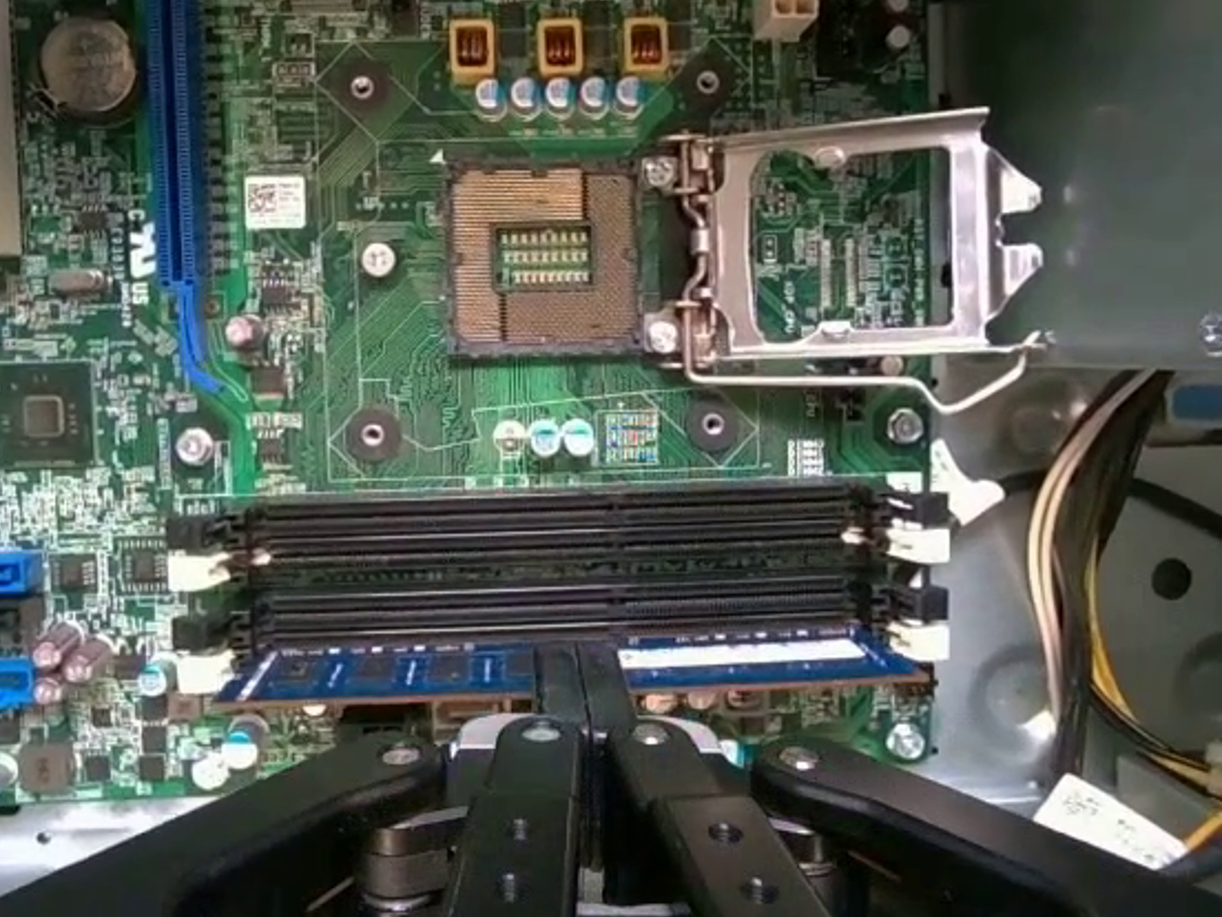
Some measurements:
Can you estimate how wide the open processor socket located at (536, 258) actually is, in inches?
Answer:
My estimate is 1.6 inches.
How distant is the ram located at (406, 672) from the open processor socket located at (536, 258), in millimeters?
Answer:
About 92 millimeters, straight-line.
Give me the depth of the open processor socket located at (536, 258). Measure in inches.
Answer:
Roughly 7.5 inches from the viewpoint.
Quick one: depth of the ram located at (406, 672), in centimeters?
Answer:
It's about 18.0 centimeters away.
